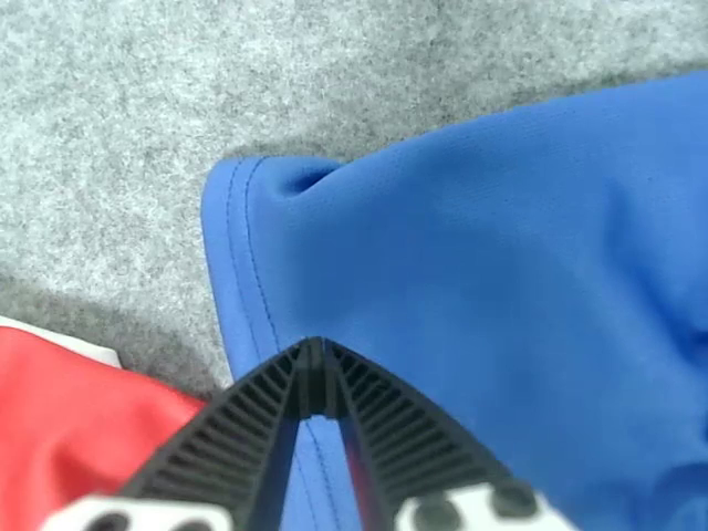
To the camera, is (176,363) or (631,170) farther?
(176,363)

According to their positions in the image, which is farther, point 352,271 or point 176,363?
point 176,363

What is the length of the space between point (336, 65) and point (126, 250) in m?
0.09

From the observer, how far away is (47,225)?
16.2 centimetres

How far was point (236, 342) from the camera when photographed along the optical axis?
143 millimetres

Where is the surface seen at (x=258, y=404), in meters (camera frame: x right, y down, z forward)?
(-0.019, 0.028, 0.100)

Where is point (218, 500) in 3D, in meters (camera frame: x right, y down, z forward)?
(-0.020, 0.036, 0.077)

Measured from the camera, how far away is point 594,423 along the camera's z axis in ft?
0.48

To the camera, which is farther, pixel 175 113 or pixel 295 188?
pixel 175 113

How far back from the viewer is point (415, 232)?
142 millimetres

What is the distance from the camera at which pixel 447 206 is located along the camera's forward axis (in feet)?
0.47

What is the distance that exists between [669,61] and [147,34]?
16.0 centimetres

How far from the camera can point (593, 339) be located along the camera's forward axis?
14.5 cm

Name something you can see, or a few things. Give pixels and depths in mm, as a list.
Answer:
- red shirt [66,420]: 136 mm

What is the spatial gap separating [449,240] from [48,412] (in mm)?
121

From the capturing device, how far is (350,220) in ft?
0.44

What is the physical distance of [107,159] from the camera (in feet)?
0.52

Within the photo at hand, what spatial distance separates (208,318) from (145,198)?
0.141 feet
